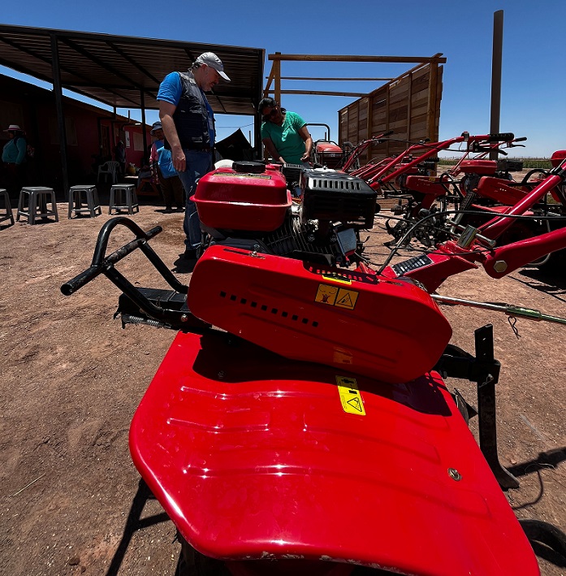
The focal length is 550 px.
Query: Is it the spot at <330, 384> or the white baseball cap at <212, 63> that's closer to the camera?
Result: the spot at <330, 384>
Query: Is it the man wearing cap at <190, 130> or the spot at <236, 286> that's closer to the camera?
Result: the spot at <236, 286>
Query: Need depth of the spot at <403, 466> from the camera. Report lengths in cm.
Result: 206.4 cm
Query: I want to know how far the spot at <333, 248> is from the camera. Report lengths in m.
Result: 2.568 m
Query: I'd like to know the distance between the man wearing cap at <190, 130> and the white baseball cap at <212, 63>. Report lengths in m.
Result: 0.538 m
